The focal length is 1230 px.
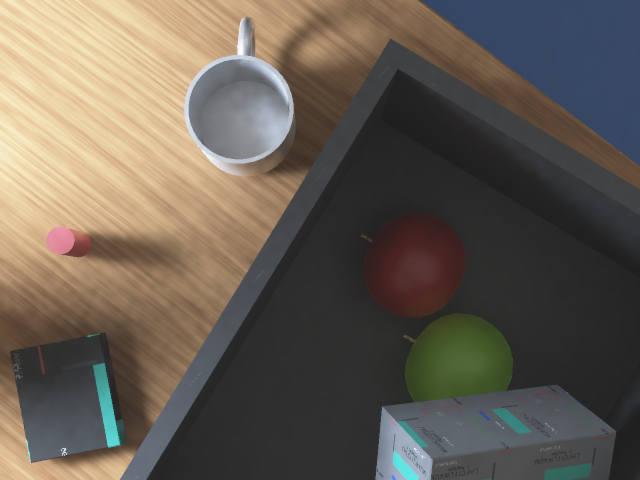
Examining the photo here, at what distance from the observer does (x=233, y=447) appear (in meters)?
0.96

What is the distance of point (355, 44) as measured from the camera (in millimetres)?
979

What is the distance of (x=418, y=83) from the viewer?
763 millimetres

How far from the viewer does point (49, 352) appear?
0.94m

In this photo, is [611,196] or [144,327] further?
[144,327]

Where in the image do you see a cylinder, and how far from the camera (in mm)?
(68, 242), 904 mm

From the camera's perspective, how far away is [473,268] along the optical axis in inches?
38.12

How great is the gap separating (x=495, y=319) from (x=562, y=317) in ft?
0.17

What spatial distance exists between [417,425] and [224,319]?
14.2 centimetres

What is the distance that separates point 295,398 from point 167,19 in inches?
12.47

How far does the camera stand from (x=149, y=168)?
0.97m

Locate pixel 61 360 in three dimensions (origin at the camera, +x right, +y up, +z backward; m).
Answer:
(-0.197, -0.092, -0.940)

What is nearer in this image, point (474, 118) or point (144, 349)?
point (474, 118)

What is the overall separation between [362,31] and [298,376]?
278 millimetres

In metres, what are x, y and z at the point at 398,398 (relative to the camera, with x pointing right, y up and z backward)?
(0.061, -0.124, -0.963)

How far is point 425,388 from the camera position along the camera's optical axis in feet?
2.94

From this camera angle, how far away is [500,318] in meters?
0.97
